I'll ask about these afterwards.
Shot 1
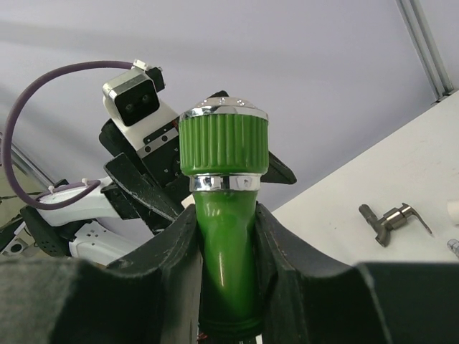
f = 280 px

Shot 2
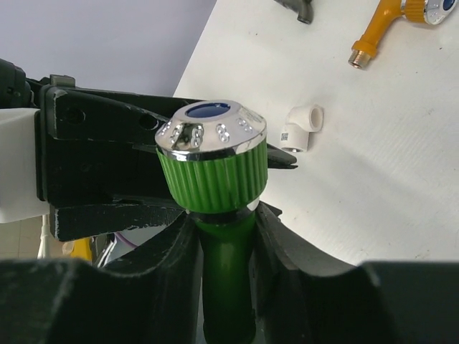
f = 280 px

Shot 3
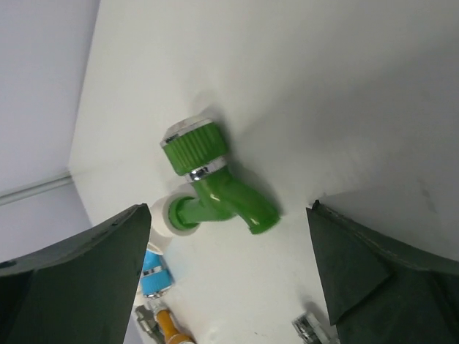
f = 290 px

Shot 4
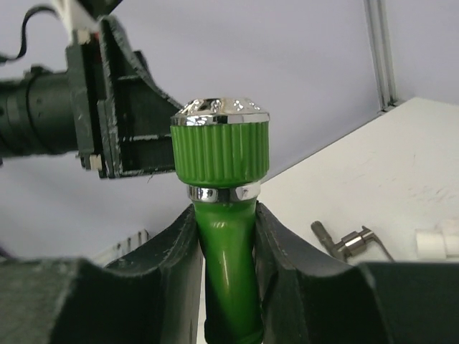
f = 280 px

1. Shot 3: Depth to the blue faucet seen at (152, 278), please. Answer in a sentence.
The blue faucet seen at (152, 278) sits about 14.3 inches away.
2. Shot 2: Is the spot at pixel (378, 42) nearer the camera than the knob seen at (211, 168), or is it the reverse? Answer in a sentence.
That would be the knob seen at (211, 168).
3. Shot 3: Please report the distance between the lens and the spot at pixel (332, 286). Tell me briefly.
4.5 inches from the camera.
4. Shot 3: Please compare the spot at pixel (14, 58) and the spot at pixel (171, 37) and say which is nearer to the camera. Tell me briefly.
Going with the spot at pixel (171, 37).
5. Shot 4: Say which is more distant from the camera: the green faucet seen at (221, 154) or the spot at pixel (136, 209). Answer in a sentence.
The more distant is the spot at pixel (136, 209).
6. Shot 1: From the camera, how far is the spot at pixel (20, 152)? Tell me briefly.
Roughly 28.8 inches.
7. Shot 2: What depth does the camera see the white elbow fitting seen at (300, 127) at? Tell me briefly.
About 13.7 inches.
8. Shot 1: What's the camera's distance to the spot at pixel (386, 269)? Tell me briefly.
Roughly 1.3 inches.
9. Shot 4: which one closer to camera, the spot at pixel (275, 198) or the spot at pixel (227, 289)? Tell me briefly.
the spot at pixel (227, 289)
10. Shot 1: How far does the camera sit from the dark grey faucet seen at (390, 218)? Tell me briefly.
About 18.4 inches from the camera.
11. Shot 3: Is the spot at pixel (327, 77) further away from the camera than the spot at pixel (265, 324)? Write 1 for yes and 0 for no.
0
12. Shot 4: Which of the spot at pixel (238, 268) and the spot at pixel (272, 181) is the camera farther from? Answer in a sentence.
The spot at pixel (272, 181) is further.
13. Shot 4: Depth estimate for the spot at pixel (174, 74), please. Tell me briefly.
Somewhere near 22.2 inches.
